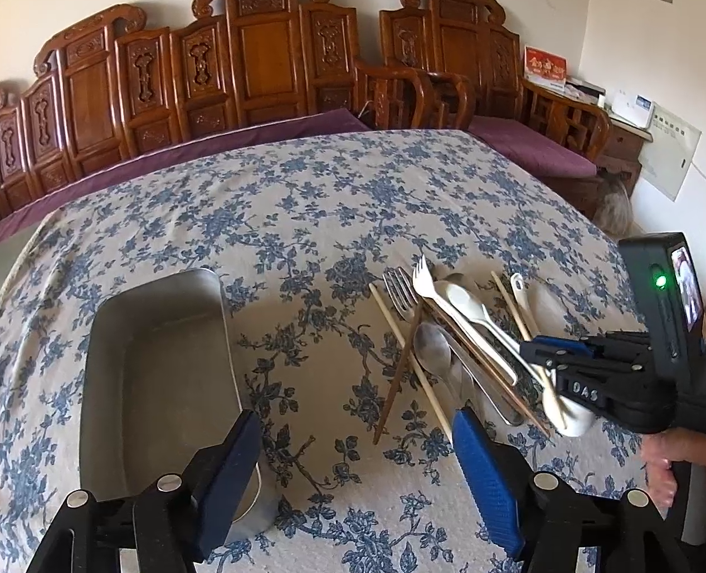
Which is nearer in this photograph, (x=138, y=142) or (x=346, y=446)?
(x=346, y=446)

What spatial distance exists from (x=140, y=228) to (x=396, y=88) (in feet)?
2.602

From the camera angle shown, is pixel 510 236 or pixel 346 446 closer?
pixel 346 446

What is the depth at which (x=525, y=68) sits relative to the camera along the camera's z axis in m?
1.283

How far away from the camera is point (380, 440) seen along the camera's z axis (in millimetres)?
220

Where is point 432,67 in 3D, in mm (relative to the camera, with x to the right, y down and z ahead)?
(324, -939, 1211)

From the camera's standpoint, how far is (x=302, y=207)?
44.8 centimetres

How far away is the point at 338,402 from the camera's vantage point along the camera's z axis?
241 millimetres

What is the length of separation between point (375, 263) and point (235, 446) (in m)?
0.284

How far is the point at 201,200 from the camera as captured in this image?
472mm

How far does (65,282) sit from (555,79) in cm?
202.3

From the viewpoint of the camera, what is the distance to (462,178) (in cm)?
53.4

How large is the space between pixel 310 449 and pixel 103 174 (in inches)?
50.22

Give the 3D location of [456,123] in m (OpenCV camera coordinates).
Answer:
(0.278, -0.456, 0.842)

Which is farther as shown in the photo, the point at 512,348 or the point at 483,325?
the point at 483,325

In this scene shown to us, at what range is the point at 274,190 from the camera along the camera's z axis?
48.9cm

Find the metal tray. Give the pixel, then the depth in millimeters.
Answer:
(153,349), 272 millimeters

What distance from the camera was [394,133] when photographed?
2.307 ft
